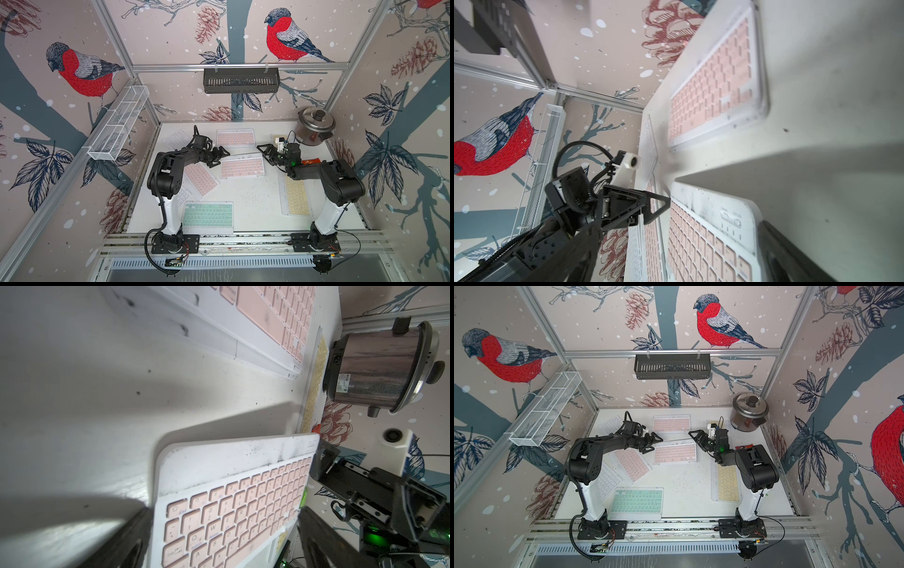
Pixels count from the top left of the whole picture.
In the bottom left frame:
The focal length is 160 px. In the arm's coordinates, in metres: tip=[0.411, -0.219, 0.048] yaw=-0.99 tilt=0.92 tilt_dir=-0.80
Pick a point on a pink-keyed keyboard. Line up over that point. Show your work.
Pink-keyed keyboard: pixel (233, 505)
Going straight down, the gripper lands at: (200, 497)
Gap right in the picture ~ 0.032 m
Gap up in the picture ~ -0.027 m
Picture right, in the arm's axes = (cos(yaw), sin(yaw)) = (cos(-0.99), sin(-0.99)) = (0.549, -0.836)
Picture up, in the arm's axes = (-sin(yaw), cos(yaw)) = (0.836, 0.549)
Move = gap right * picture right + gap up * picture up = 0.032 * (0.549, -0.836) + (-0.027) * (0.836, 0.549) = (-0.005, -0.042) m
Goal = tip + move = (0.411, -0.219) + (-0.005, -0.042) = (0.406, -0.261) m
Distance to move = sqrt((-0.005)**2 + (-0.042)**2) = 0.042 m
Lined up before the move (within 0.02 m)? 0.042 >= 0.02, so no
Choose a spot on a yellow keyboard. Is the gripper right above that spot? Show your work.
Yellow keyboard: pixel (316, 368)
Going straight down, the gripper lands at: (200, 497)
Gap right in the picture ~ 0.357 m
Gap up in the picture ~ 0.076 m
Picture right, in the arm's axes = (cos(yaw), sin(yaw)) = (cos(-0.99), sin(-0.99)) = (0.549, -0.836)
Picture up, in the arm's axes = (-sin(yaw), cos(yaw)) = (0.836, 0.549)
Move = gap right * picture right + gap up * picture up = 0.357 * (0.549, -0.836) + 0.076 * (0.836, 0.549) = (0.260, -0.257) m
Goal = tip + move = (0.411, -0.219) + (0.260, -0.257) = (0.671, -0.476) m
Distance to move = sqrt(0.260**2 + (-0.257)**2) = 0.366 m
Lined up (within 0.02 m)? 0.366 >= 0.02, so no
